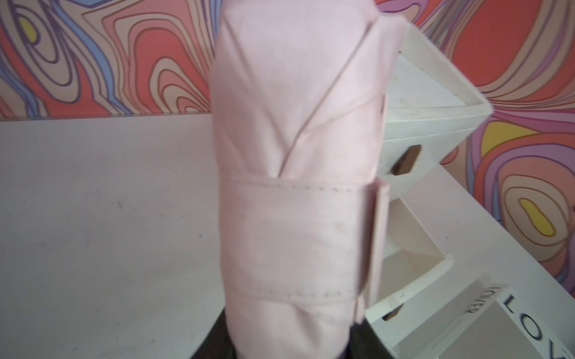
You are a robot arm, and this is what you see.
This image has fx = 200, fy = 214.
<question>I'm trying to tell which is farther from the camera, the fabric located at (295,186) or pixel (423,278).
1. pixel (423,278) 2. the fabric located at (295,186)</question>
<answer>1</answer>
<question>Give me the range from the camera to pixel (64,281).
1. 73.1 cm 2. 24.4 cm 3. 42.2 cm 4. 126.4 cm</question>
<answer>2</answer>
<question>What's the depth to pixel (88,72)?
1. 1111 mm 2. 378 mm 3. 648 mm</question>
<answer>2</answer>
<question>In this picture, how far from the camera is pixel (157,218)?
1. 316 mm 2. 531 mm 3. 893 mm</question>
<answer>1</answer>
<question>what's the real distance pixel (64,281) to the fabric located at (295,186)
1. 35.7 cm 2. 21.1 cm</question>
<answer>1</answer>
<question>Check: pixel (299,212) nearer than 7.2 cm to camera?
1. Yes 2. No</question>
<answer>1</answer>
